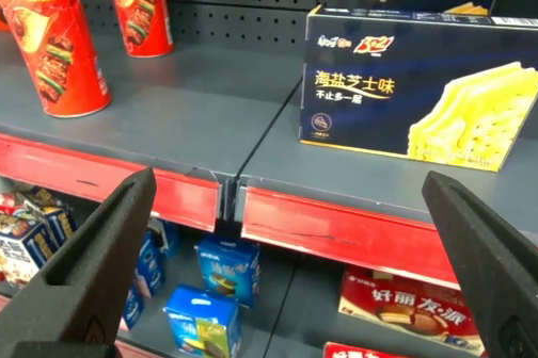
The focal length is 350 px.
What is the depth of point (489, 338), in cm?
8.6
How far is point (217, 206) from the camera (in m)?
0.28
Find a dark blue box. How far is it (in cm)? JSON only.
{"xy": [429, 86], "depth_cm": 25.9}
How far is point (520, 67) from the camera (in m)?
0.23
